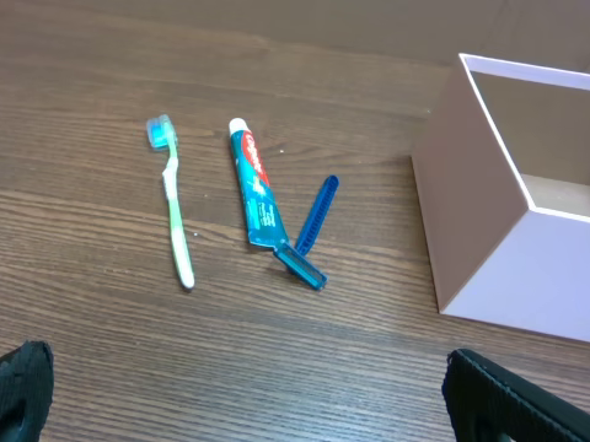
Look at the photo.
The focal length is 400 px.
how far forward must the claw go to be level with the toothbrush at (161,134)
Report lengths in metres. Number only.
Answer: 0.293
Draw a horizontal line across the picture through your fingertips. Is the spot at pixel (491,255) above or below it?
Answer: Above.
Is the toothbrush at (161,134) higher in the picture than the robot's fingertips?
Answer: Yes.
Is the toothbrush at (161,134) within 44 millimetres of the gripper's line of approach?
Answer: No.
